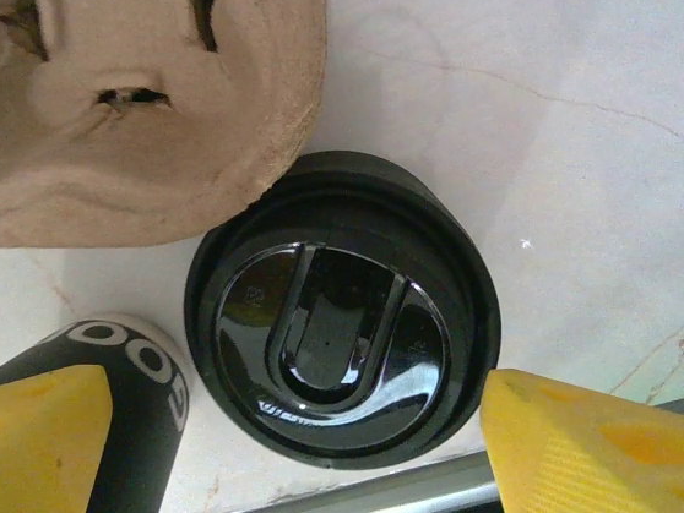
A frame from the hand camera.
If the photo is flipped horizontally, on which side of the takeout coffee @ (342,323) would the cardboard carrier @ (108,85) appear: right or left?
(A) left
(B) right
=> (B)
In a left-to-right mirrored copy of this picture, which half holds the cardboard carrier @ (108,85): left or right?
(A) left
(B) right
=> (B)
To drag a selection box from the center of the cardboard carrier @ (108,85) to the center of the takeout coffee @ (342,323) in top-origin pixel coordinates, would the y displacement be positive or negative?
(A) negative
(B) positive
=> (B)
